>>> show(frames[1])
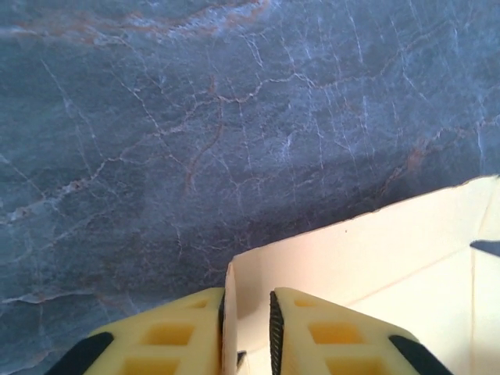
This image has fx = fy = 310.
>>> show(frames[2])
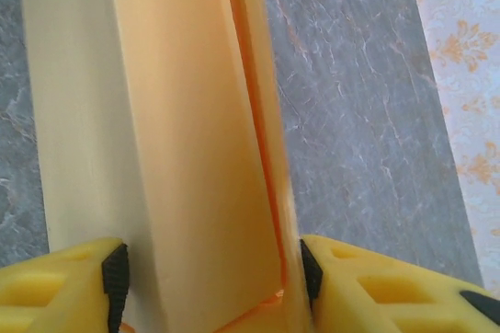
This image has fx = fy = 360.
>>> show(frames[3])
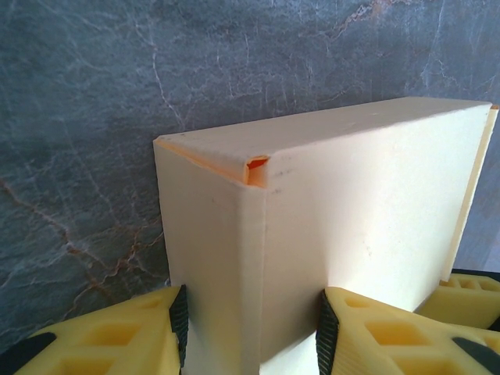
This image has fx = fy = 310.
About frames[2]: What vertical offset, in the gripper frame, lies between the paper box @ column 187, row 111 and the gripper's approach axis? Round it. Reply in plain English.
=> 4 cm up in the tool frame.
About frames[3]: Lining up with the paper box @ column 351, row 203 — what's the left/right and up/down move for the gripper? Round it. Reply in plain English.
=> Go 3 cm right and 3 cm up.
